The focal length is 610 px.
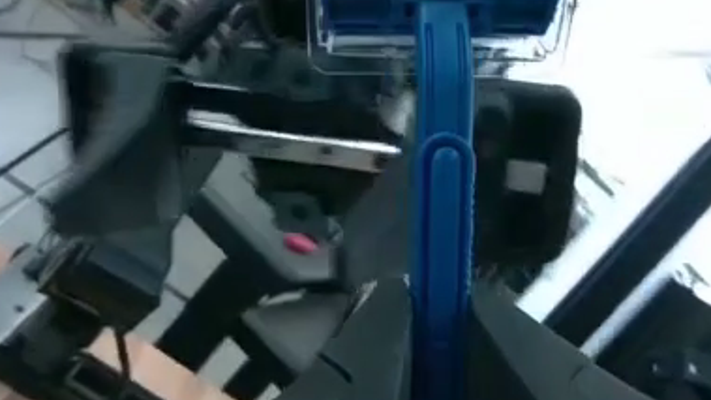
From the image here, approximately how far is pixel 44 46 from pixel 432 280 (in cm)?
415.0

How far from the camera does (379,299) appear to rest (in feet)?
0.313

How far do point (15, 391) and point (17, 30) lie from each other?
360.4 cm

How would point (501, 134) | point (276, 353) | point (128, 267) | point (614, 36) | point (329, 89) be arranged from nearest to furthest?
point (501, 134) < point (329, 89) < point (128, 267) < point (276, 353) < point (614, 36)

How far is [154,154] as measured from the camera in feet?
0.662

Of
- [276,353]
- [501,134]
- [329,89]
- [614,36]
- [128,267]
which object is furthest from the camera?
[614,36]

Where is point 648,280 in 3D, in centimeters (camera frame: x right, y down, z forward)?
(25.0, 6.9, 50.7)

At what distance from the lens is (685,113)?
139.27 inches

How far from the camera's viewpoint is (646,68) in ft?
12.141

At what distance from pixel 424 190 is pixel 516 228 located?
115mm

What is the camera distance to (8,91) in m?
2.922

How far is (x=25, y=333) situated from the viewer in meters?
0.518

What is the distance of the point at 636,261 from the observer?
0.505 metres

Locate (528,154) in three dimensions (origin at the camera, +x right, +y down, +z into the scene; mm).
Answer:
(56, -15, 194)

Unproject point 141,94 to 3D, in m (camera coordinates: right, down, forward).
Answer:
(-0.071, -0.035, 0.206)

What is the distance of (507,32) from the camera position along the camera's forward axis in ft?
0.357

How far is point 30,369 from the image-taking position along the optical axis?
0.518 metres

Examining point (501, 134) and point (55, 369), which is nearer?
point (501, 134)

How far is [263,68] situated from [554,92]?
104mm

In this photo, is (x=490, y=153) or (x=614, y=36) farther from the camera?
(x=614, y=36)

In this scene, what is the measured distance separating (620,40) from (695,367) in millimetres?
3802

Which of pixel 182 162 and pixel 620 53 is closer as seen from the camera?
pixel 182 162

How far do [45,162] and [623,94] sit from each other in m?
3.376
